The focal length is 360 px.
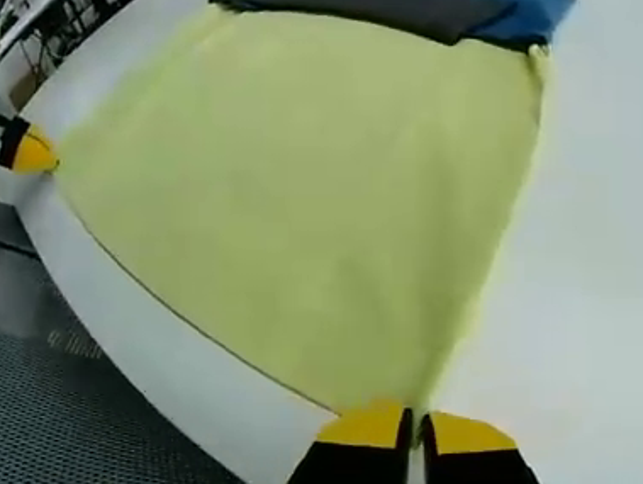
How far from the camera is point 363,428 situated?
3.64 inches

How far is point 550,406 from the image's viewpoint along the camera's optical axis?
102mm

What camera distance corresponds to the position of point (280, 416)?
0.13m

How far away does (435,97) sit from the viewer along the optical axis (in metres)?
0.18

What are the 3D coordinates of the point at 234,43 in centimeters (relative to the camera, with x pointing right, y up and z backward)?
(-8.2, 16.4, -26.5)

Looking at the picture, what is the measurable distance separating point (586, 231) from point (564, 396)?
75 millimetres

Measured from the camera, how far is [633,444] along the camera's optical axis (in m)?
0.08

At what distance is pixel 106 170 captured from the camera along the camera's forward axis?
229 millimetres

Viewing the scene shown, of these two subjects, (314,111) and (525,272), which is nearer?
(525,272)

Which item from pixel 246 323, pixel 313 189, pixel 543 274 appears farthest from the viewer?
pixel 313 189

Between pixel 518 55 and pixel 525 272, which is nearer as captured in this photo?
pixel 525 272

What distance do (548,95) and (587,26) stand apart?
13.4 cm

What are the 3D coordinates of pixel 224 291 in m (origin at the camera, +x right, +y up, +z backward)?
(-0.044, -0.022, -0.157)

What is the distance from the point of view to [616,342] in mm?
103

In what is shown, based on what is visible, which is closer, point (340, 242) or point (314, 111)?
point (340, 242)

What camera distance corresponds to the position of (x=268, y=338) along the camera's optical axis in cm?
14.2

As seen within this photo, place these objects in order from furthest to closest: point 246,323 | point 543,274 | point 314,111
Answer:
point 314,111, point 246,323, point 543,274

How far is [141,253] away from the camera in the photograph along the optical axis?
18.2cm

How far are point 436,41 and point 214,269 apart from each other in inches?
7.89

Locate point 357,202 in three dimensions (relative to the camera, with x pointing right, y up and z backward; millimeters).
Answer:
(16, 18, -161)

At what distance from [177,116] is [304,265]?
16.1cm

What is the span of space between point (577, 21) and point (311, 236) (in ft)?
0.95

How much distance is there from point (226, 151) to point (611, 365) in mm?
219
